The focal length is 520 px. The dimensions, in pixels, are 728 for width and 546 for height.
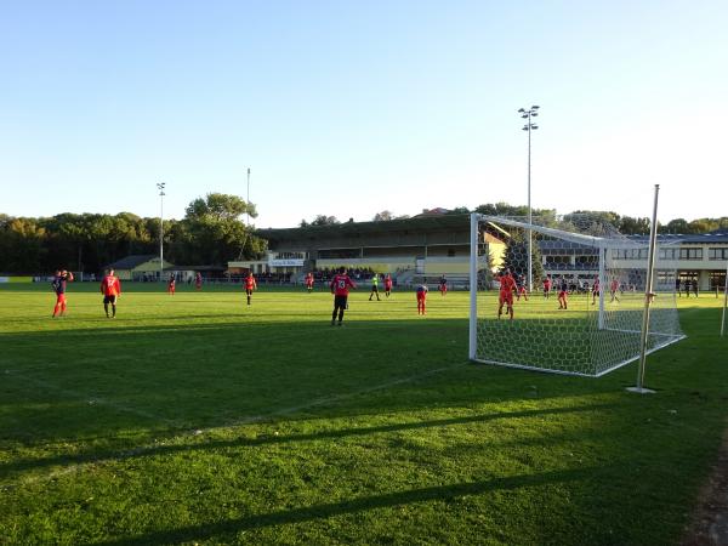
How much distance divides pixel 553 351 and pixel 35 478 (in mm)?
10352

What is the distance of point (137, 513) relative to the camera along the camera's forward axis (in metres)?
3.75

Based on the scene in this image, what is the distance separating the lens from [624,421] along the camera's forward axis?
246 inches

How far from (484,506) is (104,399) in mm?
5302

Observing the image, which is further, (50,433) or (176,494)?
(50,433)

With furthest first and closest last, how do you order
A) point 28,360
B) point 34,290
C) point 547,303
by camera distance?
point 34,290
point 547,303
point 28,360

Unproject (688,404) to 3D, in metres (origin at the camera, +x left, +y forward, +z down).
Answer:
(-4.44, 7.11, 1.80)

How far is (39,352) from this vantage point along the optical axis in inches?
425

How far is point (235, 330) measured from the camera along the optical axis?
15.2 meters

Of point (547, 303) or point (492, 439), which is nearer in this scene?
point (492, 439)

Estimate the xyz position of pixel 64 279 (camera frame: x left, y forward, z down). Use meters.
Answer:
(10.66, 18.53, 0.24)

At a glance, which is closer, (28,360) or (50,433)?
(50,433)

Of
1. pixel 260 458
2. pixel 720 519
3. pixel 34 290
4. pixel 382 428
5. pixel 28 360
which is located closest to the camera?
pixel 720 519

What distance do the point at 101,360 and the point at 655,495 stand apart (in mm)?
9324

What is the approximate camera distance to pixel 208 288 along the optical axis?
56938mm

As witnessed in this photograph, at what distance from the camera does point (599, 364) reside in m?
10.1

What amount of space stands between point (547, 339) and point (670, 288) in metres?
8.23

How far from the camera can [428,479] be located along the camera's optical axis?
4410 millimetres

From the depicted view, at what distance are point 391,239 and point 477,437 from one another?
73.0 meters

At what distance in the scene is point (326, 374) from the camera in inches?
346

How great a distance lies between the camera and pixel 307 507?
388 cm

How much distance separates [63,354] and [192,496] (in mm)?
8079

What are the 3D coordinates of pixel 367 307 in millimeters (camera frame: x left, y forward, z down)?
(-152, 25984, 1728)
